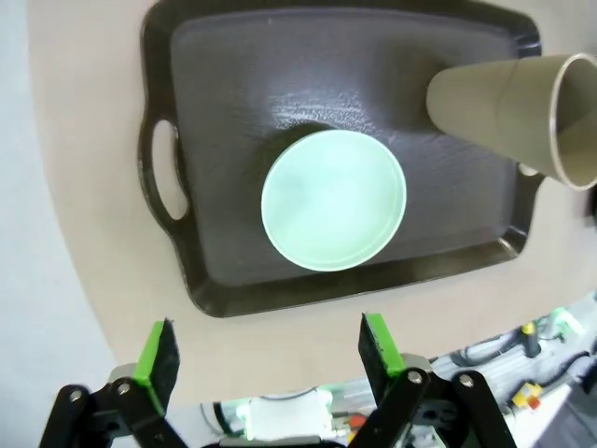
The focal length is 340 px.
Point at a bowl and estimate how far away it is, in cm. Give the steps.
Location: (333, 199)
Opposite edges: (260, 200), (406, 200)
Apparent span = 406 - 260 = 146 px
Real span ≈ 11.6 cm
Depth = focal length × real span / apparent span = 340 × 11.6 / 146 = 27.0 cm
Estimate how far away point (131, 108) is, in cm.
25.7
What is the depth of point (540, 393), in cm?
78.0
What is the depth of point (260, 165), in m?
0.292
